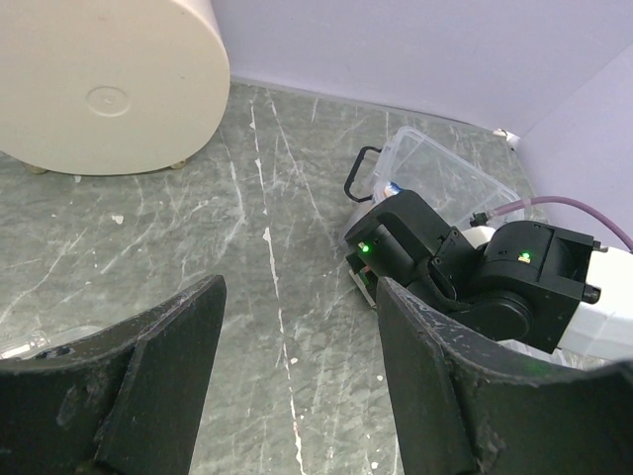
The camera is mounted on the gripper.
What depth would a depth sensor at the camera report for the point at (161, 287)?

42.6cm.

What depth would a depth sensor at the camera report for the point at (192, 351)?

11.9cm.

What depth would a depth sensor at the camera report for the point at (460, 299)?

28.7cm.

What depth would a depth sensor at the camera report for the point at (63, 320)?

37.5cm.

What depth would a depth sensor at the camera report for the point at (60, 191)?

43.4cm.

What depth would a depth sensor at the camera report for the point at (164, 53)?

33.3cm.

